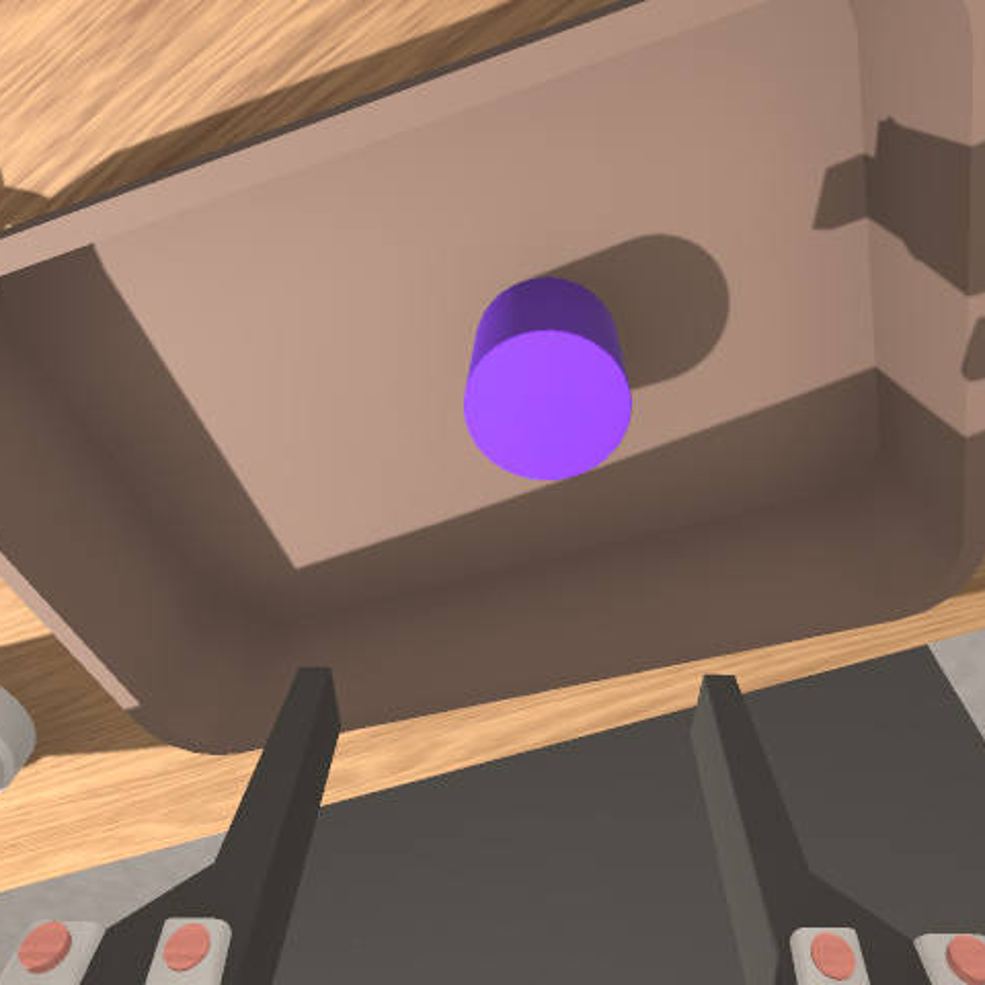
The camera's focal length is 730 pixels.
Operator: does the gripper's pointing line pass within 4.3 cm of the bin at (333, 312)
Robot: No
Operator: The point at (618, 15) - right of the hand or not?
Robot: Yes
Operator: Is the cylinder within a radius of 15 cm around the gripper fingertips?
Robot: Yes
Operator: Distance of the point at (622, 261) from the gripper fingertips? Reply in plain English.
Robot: The gap between the jaw tips and the point at (622, 261) is about 15.2 cm.
